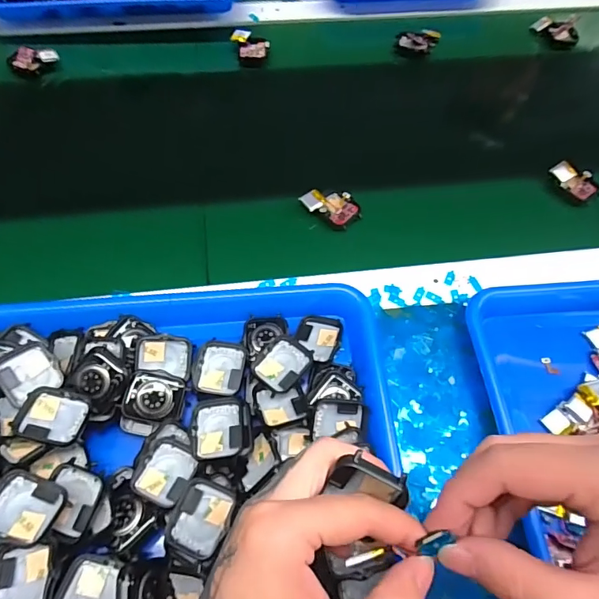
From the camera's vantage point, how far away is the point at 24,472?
0.29 metres

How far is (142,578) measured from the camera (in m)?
0.27

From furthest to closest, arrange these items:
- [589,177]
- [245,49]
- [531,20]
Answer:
[531,20] > [245,49] > [589,177]

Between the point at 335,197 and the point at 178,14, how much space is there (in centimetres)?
33.8

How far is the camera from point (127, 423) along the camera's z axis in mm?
331

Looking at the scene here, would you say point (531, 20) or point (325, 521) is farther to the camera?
point (531, 20)

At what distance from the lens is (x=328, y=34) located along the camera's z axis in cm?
58.3

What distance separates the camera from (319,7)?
59.7 cm

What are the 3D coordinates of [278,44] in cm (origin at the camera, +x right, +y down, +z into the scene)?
(-2.7, -33.3, 57.8)

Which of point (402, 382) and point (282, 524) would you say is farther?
point (402, 382)

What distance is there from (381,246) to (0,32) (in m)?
0.55

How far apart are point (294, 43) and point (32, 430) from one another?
0.54 m

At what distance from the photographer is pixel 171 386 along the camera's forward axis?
1.093 feet

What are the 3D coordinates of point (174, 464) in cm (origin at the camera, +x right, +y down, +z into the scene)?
(-9.0, 11.8, 31.6)

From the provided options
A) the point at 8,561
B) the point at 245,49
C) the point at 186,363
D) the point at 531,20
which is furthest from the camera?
the point at 531,20

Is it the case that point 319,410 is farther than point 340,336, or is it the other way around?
point 340,336

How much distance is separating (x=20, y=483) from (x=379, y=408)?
0.25m

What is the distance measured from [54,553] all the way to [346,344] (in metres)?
0.24

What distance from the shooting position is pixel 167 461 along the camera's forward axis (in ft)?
1.04

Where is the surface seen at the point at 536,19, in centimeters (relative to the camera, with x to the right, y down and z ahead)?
(31.8, -37.7, 59.3)

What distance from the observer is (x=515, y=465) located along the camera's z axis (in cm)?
17.6

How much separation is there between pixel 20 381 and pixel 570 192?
0.53 m

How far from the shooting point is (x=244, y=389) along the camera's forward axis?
33.8 cm
